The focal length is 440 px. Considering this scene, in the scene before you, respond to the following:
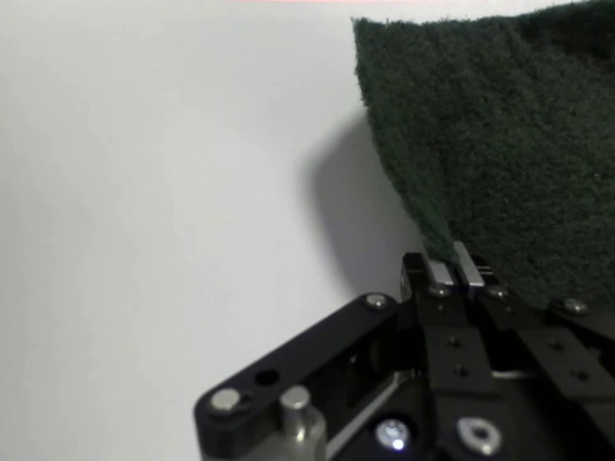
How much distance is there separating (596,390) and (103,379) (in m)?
0.19

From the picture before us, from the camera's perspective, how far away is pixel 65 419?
200 mm

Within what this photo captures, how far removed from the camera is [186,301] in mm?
193

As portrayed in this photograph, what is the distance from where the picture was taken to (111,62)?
193mm

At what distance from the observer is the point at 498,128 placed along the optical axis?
16.1cm

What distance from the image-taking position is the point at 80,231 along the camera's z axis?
0.20 meters

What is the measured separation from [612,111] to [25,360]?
0.857ft

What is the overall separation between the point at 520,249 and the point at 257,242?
10.6cm

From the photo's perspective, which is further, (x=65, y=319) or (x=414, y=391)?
(x=65, y=319)

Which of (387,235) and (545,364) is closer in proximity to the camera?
(545,364)

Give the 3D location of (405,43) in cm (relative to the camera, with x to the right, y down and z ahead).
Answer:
(3.7, -7.0, 16.1)

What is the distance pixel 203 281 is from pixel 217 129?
6.6cm

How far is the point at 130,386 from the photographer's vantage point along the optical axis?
197mm

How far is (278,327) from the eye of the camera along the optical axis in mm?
190

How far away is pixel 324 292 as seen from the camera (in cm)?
18.7

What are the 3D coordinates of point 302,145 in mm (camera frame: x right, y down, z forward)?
(-2, -36, 187)

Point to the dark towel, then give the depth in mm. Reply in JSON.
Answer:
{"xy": [543, 153], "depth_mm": 159}

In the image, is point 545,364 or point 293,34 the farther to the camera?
point 293,34
